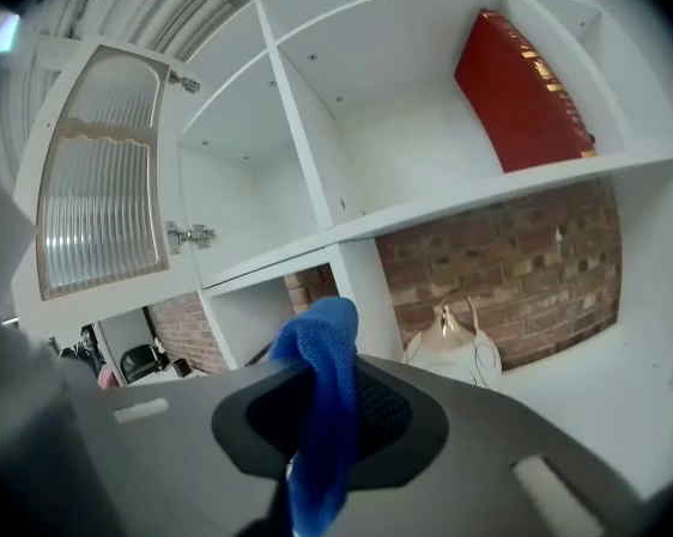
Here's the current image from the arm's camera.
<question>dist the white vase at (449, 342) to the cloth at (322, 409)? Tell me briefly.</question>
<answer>Estimated: 16.2 cm.</answer>
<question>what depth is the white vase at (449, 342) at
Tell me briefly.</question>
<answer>17.5 cm from the camera.</answer>
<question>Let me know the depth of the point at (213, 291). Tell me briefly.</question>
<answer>Roughly 28.4 cm from the viewpoint.</answer>
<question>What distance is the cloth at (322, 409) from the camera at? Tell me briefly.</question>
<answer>Approximately 8.3 cm.</answer>
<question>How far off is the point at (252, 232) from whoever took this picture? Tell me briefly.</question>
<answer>About 43.7 cm from the camera.</answer>
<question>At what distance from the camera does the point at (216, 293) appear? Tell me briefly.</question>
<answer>28.1 cm from the camera.</answer>
